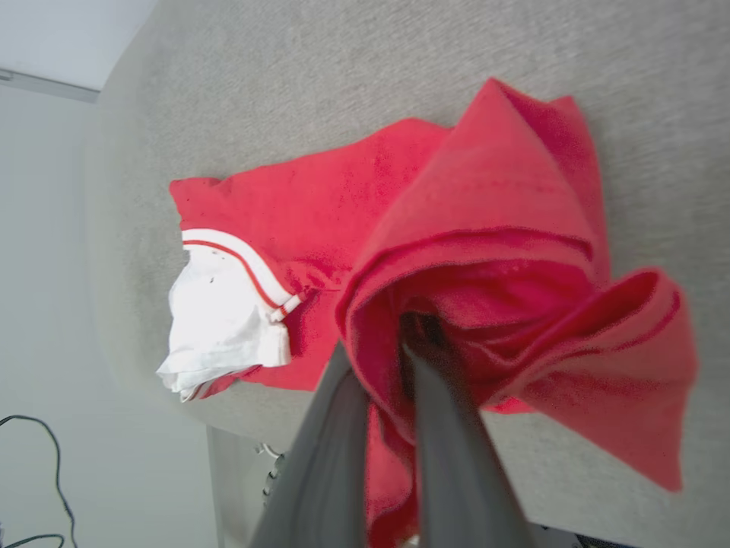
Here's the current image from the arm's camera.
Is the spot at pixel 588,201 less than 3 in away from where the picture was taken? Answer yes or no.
no
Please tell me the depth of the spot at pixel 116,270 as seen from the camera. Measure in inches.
20.7 in
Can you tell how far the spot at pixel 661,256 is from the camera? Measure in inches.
5.0 in
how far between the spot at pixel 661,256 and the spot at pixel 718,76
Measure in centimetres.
6.3 cm
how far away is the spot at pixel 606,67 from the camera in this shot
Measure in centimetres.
13.3 cm
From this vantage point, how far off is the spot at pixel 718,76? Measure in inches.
4.4 in
